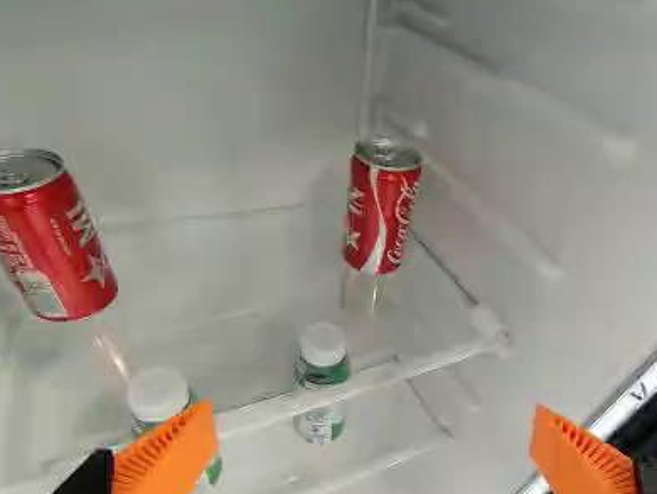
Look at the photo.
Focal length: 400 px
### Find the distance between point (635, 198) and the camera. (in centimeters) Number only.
20.5

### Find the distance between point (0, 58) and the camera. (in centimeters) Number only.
33.1

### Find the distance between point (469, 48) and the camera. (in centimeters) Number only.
31.1

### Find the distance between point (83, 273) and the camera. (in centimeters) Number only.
28.9

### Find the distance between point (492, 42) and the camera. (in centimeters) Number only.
28.9

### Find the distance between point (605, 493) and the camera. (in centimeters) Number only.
10.3

